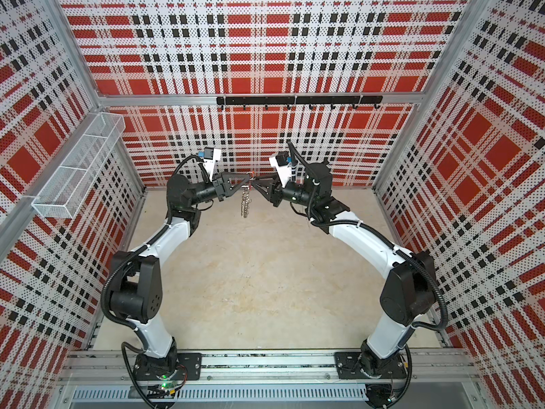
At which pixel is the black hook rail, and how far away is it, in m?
(267, 100), 0.910 m
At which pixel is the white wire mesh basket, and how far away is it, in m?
(108, 126), 0.937 m
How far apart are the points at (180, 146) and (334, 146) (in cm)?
69.0
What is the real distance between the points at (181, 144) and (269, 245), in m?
0.588
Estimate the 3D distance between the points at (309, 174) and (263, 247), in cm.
48.8
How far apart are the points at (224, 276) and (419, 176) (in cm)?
85.1
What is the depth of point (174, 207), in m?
0.707
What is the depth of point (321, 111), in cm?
99.2
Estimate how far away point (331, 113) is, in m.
0.994
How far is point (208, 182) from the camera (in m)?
0.689
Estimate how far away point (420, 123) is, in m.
0.975
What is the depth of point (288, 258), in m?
1.003
